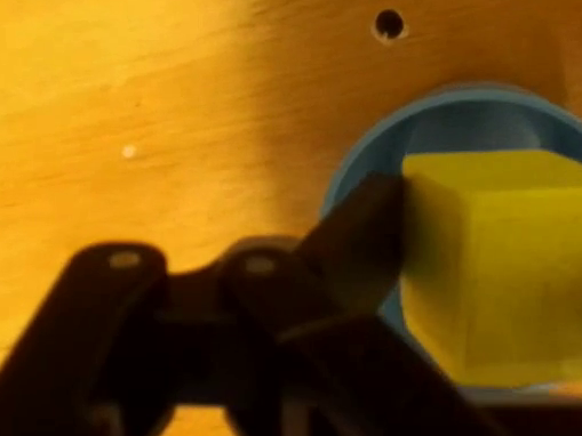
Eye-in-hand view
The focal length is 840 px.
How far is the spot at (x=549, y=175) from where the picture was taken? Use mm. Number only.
155
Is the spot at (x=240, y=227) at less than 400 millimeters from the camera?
Yes
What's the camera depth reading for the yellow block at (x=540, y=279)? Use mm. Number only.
144
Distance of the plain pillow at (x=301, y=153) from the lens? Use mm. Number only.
No plain pillow in view
